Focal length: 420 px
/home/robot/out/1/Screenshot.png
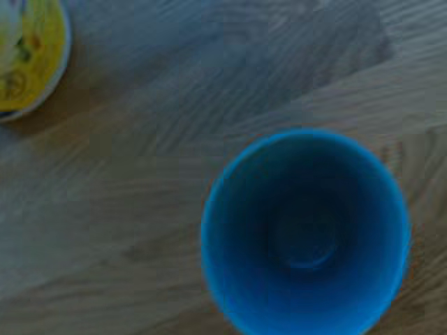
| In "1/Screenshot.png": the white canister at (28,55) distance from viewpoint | 27.6 cm |
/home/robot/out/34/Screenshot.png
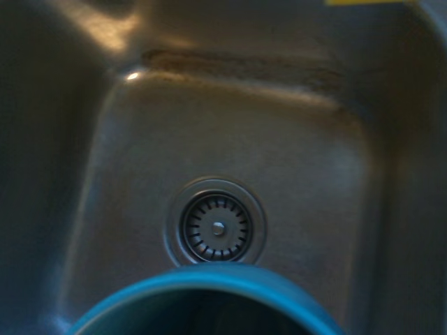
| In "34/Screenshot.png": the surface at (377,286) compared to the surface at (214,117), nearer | The surface at (377,286) |
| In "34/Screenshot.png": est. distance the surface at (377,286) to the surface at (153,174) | 22.0 cm |
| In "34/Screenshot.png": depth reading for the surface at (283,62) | 36.0 cm |
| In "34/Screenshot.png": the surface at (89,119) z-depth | 40.0 cm |
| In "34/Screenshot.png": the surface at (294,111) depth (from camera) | 38.4 cm |
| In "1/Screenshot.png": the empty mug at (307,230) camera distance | 26.5 cm |
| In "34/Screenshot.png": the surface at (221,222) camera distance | 38.5 cm |
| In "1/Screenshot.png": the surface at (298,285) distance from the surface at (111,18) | 23.6 cm |
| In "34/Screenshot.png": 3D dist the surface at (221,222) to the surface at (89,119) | 15.9 cm |
